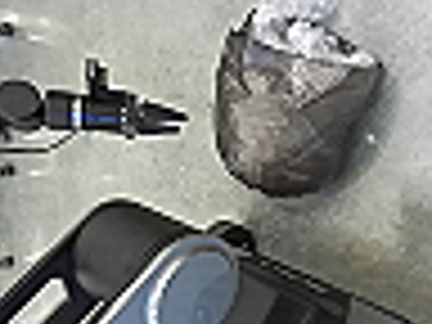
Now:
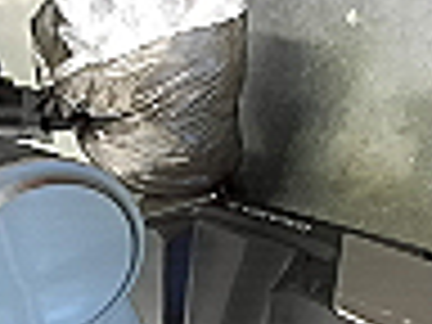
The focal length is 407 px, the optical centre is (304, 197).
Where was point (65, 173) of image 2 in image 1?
[213, 244]
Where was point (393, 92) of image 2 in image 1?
[394, 198]
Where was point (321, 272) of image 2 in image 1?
[333, 323]
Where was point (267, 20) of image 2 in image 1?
hidden
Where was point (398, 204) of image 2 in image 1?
[387, 281]
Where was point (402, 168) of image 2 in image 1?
[393, 254]
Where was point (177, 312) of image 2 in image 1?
out of view
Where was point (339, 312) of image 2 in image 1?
out of view
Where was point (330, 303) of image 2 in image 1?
out of view
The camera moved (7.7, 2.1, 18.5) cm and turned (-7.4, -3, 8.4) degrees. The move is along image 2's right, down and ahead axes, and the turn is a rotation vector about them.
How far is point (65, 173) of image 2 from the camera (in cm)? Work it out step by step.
Same point in image 1: (213, 244)
Lens distortion: small
Corrected for the turn = (213, 244) rotated by (7.4, 3, -8.4) degrees = (240, 202)
Shift in x = 240 - 65 = 175 px
Pixels from centre = 240 - 304 = -64 px
Depth = (focal length · move right - pixels from centre · move ahead) / shift = (407 · 7.7 - (-64) · 18.5) / 175 = (3133.9 - (-1184)) / 175 = 4317.9 / 175 = 24.7 cm
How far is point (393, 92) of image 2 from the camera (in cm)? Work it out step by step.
Same point in image 1: (394, 198)
Lens distortion: small
Corrected for the turn = (394, 198) rotated by (7.4, 3, -8.4) degrees = (413, 130)
Shift in y = 130 - 92 = 38 px
Pixels from centre = 130 - 197 = -67 px
Depth = (focal length · move down - pixels from centre · move ahead) / shift = (407 · 2.1 - (-67) · 18.5) / 38 = (854.7 - (-1239.5)) / 38 = 2094.2 / 38 = 55.1 cm
